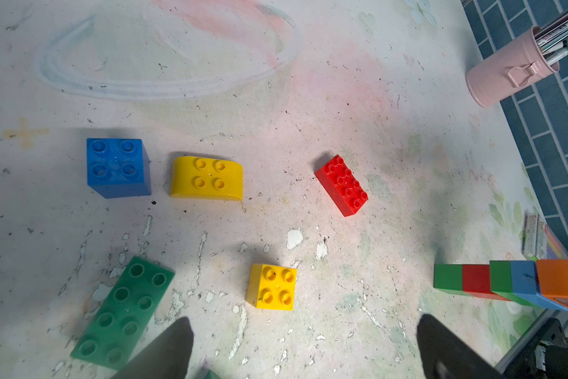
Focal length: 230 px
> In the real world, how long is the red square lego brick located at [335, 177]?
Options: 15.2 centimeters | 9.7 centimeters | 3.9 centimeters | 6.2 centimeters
6.2 centimeters
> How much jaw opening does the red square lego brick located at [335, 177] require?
3.5 centimeters
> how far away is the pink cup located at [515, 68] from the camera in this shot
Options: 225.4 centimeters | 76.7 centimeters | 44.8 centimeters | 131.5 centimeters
44.8 centimeters
